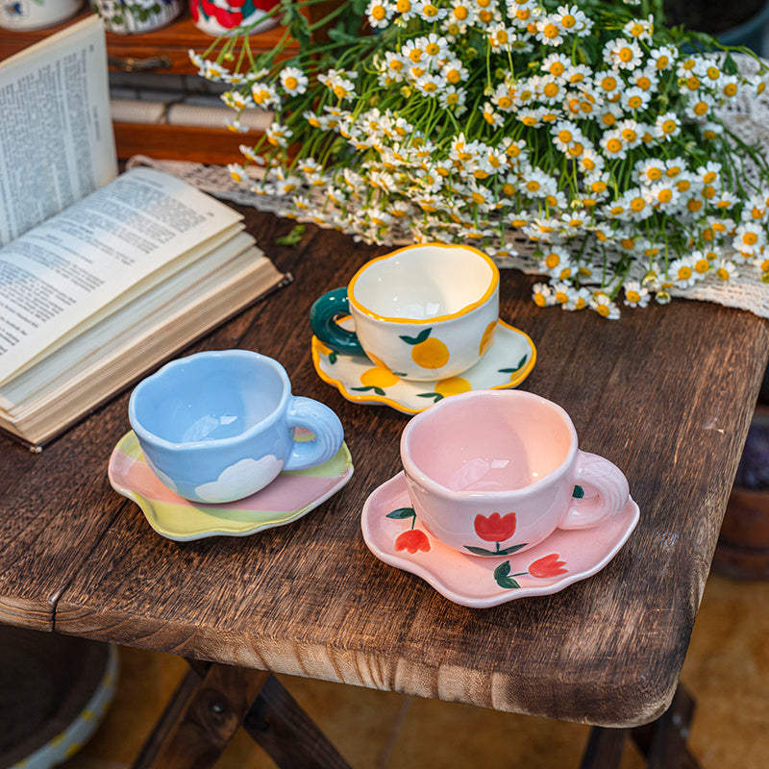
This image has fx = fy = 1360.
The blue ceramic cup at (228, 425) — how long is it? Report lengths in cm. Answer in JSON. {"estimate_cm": 13.0}
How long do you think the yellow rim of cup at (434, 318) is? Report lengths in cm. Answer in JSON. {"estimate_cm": 9.5}
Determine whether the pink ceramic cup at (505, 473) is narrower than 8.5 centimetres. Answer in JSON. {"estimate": false}
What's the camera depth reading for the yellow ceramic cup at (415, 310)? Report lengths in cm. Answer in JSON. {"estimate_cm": 94.1}
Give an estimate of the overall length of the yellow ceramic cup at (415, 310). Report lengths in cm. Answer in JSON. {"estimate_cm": 12.5}
